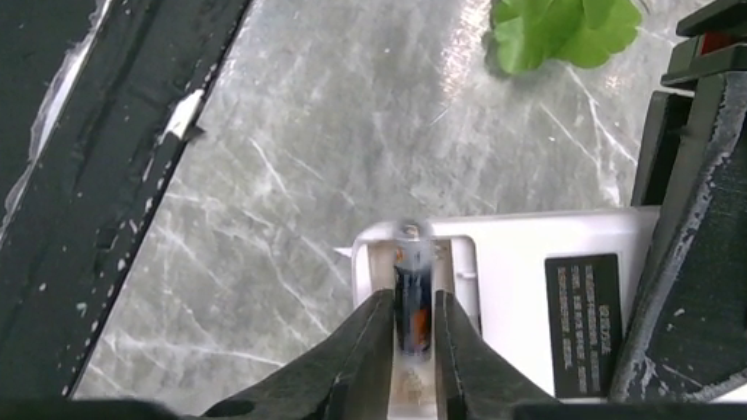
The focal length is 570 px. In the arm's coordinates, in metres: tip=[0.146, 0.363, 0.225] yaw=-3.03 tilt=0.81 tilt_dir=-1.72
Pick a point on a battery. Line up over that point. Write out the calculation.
Battery: pixel (414, 247)
Spot straight below the gripper: (410, 307)
Gap right in the picture ≈ 0.000 m
Gap up in the picture ≈ 0.016 m
Picture right, in the arm's axes = (cos(yaw), sin(yaw)) = (cos(-3.03), sin(-3.03)) = (-0.994, -0.111)
Picture up, in the arm's axes = (-sin(yaw), cos(yaw)) = (0.111, -0.994)
Move = gap right * picture right + gap up * picture up = 0.000 * (-0.994, -0.111) + 0.016 * (0.111, -0.994) = (0.002, -0.016) m
Goal = tip + move = (0.146, 0.363) + (0.002, -0.016) = (0.148, 0.347) m
Length of the move = sqrt(0.002^2 + (-0.016)^2) = 0.016 m
Lined up already (within 0.02 m)? 0.016 < 0.02, so yes
